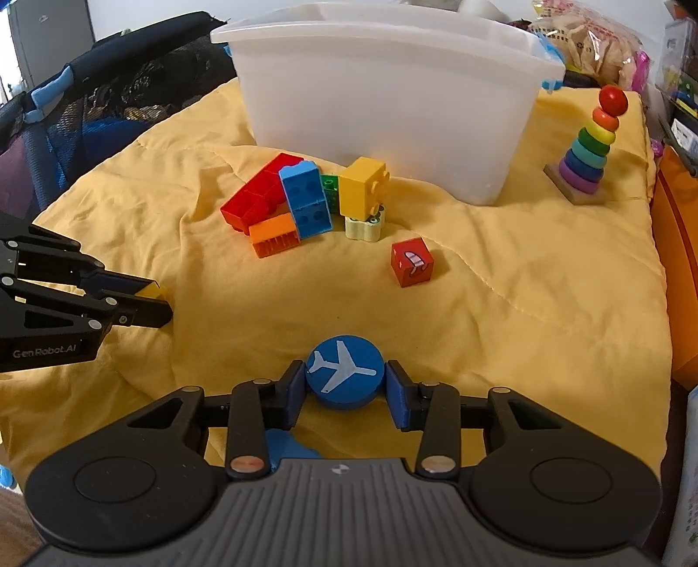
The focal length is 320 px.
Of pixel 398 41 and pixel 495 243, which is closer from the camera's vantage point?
pixel 398 41

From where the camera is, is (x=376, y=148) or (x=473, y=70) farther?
(x=376, y=148)

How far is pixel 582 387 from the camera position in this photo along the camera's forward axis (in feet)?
0.47

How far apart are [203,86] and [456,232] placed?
1.03 m

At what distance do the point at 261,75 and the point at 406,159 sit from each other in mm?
135

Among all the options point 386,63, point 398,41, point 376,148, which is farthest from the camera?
point 376,148

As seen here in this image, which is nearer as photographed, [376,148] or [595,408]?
[595,408]

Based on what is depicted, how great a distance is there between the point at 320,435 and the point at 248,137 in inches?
11.25

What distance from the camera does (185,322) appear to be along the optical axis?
0.17m

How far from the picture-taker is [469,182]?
22.6cm

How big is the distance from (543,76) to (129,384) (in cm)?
29.2

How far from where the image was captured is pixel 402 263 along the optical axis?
0.18m

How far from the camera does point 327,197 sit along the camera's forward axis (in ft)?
0.68

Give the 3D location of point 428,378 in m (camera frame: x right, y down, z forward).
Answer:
(0.041, 0.042, 0.154)

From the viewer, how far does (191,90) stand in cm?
80.9

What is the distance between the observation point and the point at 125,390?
5.76 inches

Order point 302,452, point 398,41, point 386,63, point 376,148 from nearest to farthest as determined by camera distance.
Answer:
1. point 302,452
2. point 398,41
3. point 386,63
4. point 376,148

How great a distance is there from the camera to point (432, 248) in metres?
0.20

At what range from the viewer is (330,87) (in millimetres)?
201

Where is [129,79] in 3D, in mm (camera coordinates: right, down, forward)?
(-710, -704, 709)

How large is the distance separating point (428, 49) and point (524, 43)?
0.526ft

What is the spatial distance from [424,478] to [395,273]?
14.8cm

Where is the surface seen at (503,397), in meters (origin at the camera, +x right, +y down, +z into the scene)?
(0.045, 0.030, 0.083)
